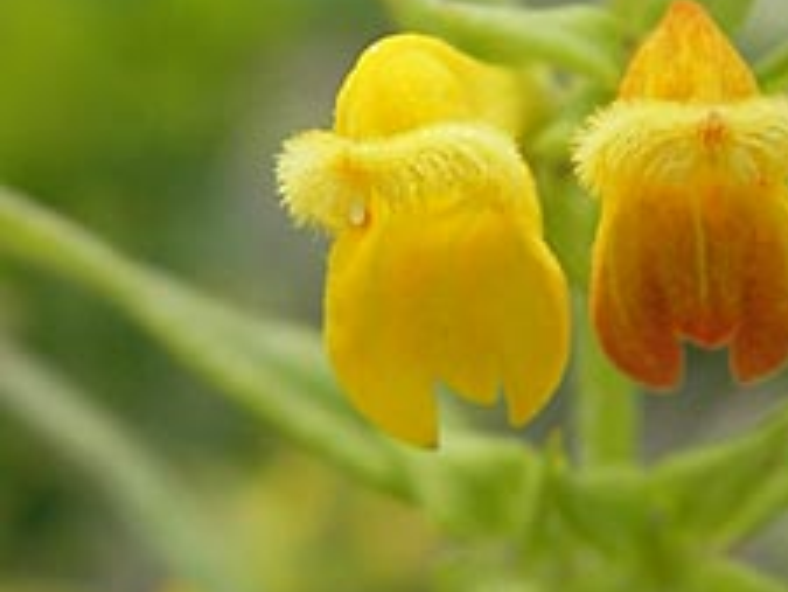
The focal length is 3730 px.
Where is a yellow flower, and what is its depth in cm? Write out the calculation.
Position in the image: (429, 239)
Opposite edges: (390, 40), (436, 439)
Span in pixels = √((436 - 390)² + (439 - 40)²) = 402 px
True span ≈ 1.2 cm
Distance = focal length · true span / span in pixels = 3730 · 1.2 / 402 = 11.1 cm
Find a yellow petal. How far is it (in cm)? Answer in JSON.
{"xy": [446, 317], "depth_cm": 10.8}
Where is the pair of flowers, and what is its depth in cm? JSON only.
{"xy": [495, 253], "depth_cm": 10.8}
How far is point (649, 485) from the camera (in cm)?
12.0
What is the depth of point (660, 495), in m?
0.12
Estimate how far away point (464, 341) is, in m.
0.11
